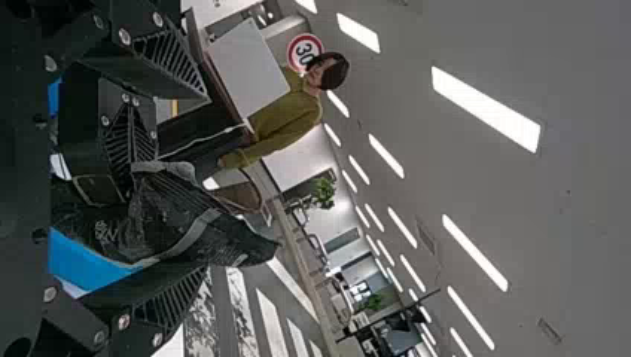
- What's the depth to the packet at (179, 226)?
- 16 cm
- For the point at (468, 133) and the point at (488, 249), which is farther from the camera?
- The point at (488, 249)
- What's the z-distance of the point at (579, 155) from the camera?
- 216 cm
